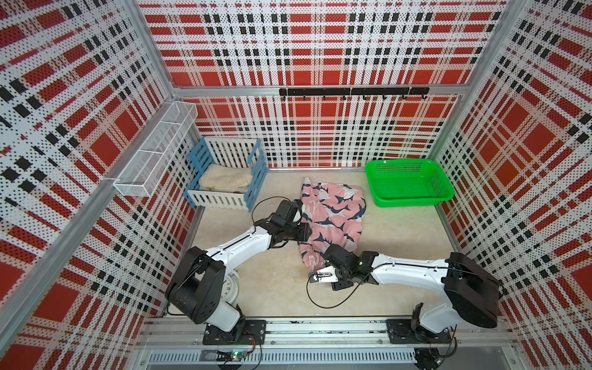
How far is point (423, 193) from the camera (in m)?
1.133
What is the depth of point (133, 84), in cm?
73.3
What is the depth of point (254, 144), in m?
1.095
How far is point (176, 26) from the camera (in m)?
0.757
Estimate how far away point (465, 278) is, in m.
0.495
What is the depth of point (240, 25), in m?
0.756
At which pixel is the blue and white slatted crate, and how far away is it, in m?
(226, 171), 1.175 m
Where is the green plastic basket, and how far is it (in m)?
(405, 183), 1.195 m
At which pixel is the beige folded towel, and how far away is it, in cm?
(215, 176), 114.0 cm
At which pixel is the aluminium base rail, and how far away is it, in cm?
(265, 343), 73.9 cm
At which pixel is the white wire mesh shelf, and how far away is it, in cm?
(142, 173), 70.5 cm
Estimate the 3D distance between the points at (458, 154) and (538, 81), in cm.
39.0
